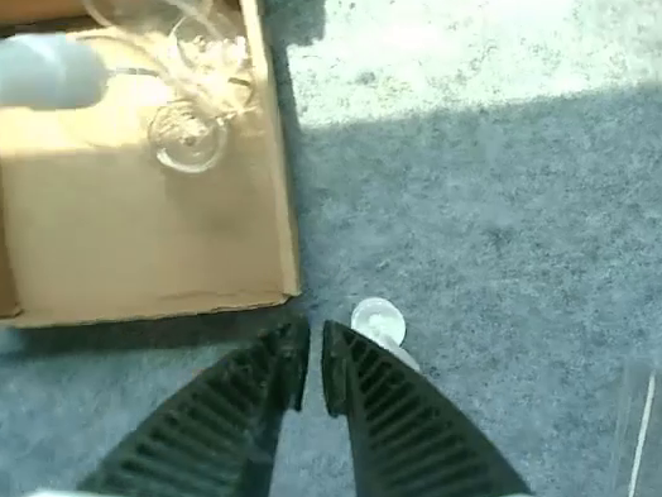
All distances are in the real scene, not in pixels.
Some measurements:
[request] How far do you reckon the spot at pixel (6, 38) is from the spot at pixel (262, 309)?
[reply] Approx. 18.5 centimeters
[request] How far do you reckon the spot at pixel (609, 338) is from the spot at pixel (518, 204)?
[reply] Approx. 7.6 centimeters
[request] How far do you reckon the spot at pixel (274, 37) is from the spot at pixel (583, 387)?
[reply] Approx. 22.5 centimeters
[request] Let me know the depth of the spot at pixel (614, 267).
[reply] Approx. 26.7 centimeters
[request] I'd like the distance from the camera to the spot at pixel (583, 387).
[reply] Approx. 27.0 centimeters
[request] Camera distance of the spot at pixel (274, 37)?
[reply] Approx. 27.8 centimeters
